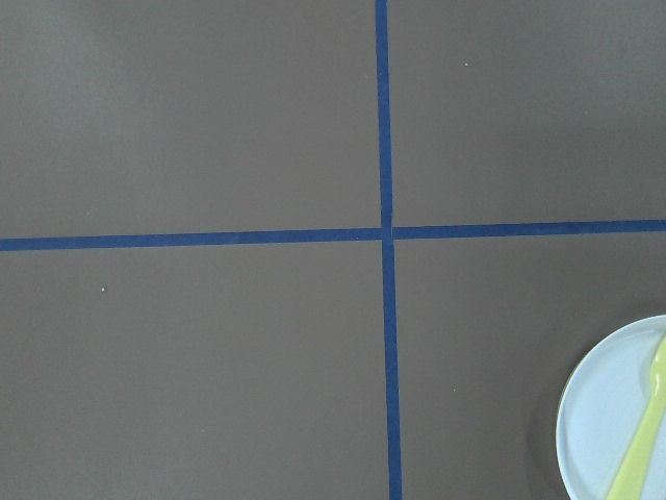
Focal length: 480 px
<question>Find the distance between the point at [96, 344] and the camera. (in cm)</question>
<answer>In camera coordinates, the point at [96, 344] has a depth of 39.4 centimetres.</answer>
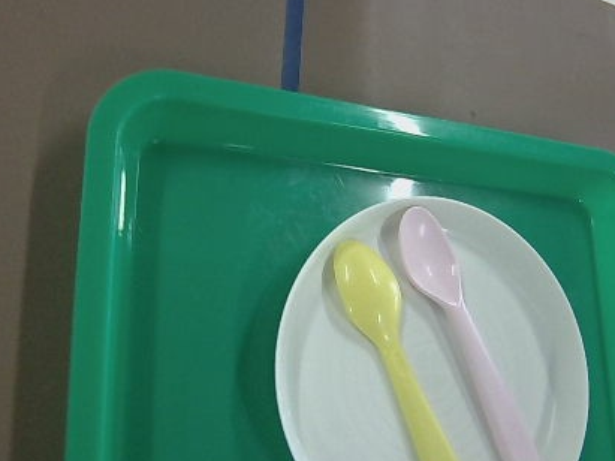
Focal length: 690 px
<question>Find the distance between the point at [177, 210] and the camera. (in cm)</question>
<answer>In camera coordinates, the point at [177, 210] has a depth of 32.1 centimetres.</answer>
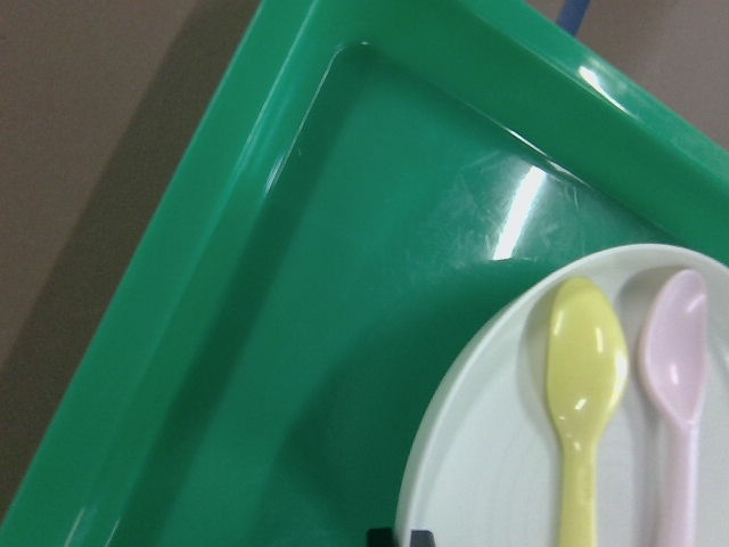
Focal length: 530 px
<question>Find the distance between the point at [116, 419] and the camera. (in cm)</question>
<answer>In camera coordinates, the point at [116, 419] has a depth of 12.1 centimetres.</answer>
